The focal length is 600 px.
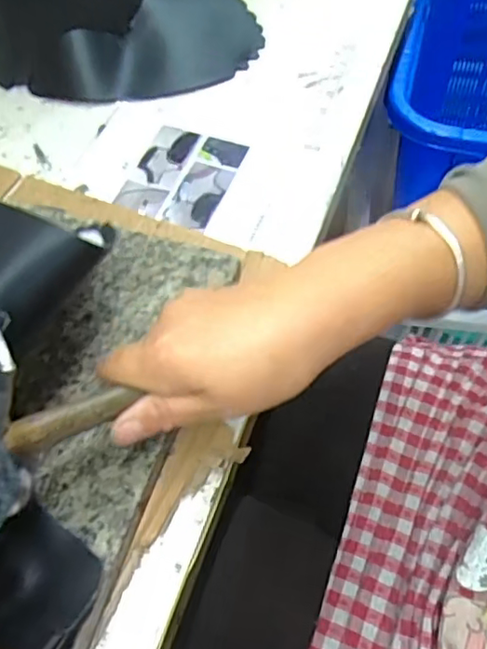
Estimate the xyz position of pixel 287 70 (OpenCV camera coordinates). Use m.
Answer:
(0.042, -0.244, 0.572)

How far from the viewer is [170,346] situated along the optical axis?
11.45 inches

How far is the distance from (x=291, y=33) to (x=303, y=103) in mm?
96

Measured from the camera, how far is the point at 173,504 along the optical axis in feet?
1.164

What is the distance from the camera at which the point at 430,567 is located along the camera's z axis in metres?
0.403

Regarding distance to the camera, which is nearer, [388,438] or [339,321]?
[339,321]

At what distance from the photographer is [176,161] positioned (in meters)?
0.515

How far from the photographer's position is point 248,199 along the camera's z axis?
48.3 cm

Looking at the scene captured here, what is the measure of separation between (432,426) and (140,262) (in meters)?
0.249

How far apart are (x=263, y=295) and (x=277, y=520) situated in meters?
0.240

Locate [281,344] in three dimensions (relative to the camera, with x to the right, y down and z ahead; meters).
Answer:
(0.018, 0.010, 0.289)

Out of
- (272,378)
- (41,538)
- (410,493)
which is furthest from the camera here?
(410,493)

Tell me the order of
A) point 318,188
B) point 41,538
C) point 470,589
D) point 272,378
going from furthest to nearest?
point 318,188, point 470,589, point 41,538, point 272,378

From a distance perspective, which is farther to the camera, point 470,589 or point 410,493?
point 410,493

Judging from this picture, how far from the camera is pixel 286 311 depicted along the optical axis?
292 millimetres

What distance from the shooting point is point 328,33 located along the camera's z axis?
59.2 cm

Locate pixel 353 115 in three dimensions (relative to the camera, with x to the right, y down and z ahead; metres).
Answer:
(0.101, -0.191, 0.547)

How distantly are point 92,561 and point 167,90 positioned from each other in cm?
43.3

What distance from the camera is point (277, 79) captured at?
568mm

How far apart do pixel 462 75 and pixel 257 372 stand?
1039mm

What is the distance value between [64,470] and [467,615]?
0.824 ft

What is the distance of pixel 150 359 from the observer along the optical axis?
0.972 feet
